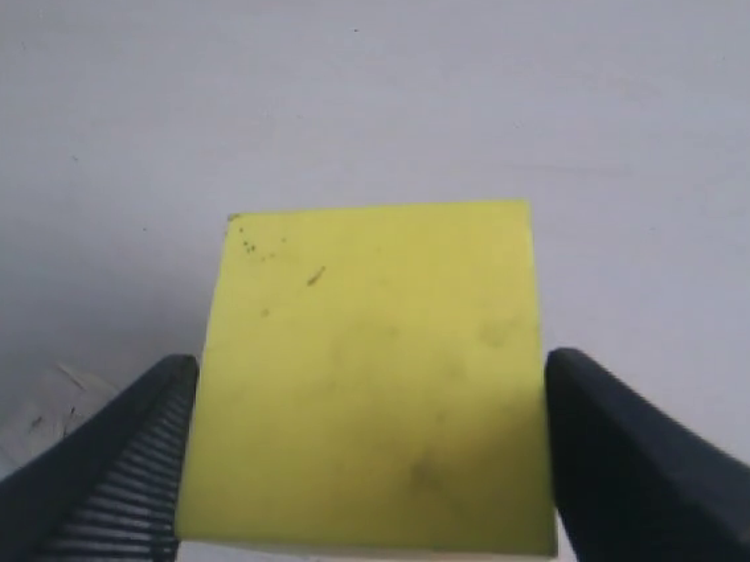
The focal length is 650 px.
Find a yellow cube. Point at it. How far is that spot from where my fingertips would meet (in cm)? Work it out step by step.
Where the fingertips would meet: at (371, 402), depth ~ 12.0 cm
Yellow cube: at (369, 409), depth ~ 10.5 cm
Forward = object depth - fingertip depth = 10.5 - 12.0 = -1.5 cm
Right of the fingertips ~ 0.0 cm
Down from the fingertips ~ -0.3 cm
Total distance = sqrt(forward**2 + right**2 + down**2) = sqrt((-1.5)**2 + 0.0**2 + (-0.3)**2) = 1.5 cm
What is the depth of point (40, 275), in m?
0.360
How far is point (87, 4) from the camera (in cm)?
45.6
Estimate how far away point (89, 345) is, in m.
0.331
